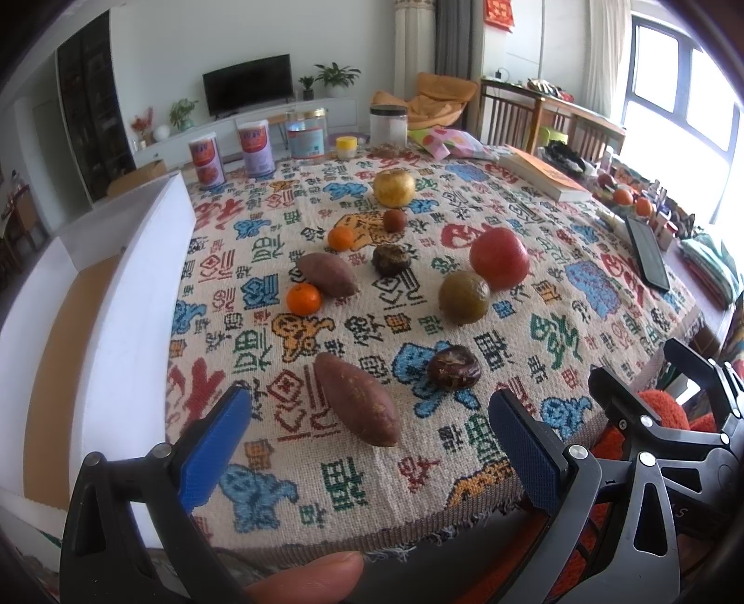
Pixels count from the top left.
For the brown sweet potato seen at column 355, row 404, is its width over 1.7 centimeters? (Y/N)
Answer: Y
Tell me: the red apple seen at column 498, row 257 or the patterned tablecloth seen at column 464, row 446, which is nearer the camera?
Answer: the patterned tablecloth
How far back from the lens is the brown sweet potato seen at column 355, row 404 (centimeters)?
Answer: 18.0 centimeters
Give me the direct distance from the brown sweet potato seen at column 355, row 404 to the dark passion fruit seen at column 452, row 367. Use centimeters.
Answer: 7.9 centimeters
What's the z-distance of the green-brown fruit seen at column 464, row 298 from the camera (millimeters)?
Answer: 241 millimeters
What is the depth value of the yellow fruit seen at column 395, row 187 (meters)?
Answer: 0.387 meters
